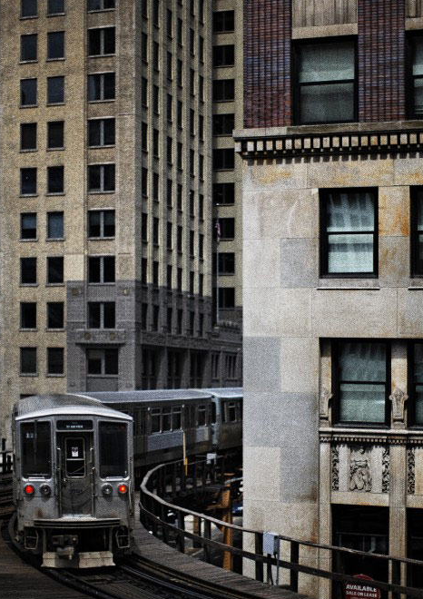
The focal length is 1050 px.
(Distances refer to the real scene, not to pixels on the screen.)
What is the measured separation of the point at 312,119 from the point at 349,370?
5648mm

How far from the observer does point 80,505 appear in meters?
20.8

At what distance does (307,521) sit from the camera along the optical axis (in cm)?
2252

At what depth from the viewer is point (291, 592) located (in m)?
18.9

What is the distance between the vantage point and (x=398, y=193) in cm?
2236

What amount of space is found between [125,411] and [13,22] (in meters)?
45.8

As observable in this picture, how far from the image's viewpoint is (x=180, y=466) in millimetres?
43190

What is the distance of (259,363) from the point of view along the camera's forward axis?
23.2m

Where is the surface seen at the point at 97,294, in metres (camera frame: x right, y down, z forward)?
(-8.12, -0.36, 74.86)

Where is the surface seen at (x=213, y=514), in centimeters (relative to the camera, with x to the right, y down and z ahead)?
(9, 892, 4347)

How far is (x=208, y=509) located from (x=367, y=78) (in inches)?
927

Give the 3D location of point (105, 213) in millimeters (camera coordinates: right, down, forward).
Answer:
(-7558, -6129, 75157)

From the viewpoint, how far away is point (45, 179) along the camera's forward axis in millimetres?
76500

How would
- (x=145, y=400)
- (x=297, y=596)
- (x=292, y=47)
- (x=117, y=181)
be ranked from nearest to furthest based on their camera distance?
(x=297, y=596)
(x=292, y=47)
(x=145, y=400)
(x=117, y=181)

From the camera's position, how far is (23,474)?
68.8 feet

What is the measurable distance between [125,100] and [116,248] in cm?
1047

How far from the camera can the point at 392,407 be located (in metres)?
22.2

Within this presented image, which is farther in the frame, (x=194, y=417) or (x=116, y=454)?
(x=194, y=417)

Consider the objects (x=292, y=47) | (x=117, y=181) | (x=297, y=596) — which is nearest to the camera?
(x=297, y=596)

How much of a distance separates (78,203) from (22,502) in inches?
2197

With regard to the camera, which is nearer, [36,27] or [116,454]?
[116,454]

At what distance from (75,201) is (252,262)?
5379cm

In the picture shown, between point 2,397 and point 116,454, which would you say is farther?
point 2,397
